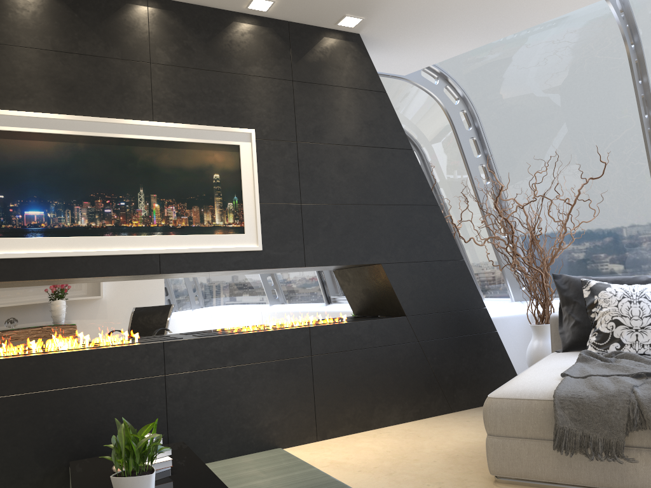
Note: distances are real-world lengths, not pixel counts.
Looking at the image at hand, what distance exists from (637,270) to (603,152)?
117cm

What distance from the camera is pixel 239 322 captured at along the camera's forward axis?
3767mm

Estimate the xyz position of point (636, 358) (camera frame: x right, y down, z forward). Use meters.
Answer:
(1.66, 0.61, 3.01)

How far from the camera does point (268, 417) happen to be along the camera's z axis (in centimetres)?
359

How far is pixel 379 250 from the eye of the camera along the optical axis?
4.13 metres

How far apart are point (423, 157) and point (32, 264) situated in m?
3.74

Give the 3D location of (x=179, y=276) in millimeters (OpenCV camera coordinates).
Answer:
(-982, 216, 3795)

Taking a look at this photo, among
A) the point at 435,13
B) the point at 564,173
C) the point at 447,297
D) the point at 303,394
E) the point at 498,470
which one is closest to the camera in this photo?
the point at 498,470

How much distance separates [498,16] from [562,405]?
2.88 meters

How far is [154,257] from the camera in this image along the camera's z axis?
11.0 feet

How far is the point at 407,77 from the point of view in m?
5.58

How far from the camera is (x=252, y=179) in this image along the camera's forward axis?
146 inches

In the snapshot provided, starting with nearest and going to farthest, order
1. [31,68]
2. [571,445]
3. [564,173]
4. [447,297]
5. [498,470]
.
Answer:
[571,445]
[498,470]
[31,68]
[447,297]
[564,173]

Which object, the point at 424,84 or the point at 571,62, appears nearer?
the point at 571,62

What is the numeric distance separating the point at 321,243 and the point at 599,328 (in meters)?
1.89

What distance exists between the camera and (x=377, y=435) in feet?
12.4

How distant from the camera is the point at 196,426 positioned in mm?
3374

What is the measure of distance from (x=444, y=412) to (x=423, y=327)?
2.16 ft

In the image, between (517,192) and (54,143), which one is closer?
(54,143)

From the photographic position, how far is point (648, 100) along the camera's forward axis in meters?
4.88

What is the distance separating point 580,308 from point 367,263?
59.9 inches

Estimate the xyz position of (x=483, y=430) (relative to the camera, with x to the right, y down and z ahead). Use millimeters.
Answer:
(1042, 1231, 3720)
